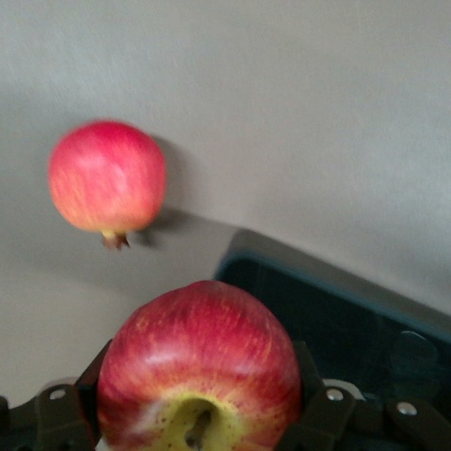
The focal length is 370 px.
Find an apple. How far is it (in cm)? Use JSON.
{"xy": [200, 373], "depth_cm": 10.6}
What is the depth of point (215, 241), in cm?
29.7
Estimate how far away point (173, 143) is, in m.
0.281
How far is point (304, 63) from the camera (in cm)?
26.5
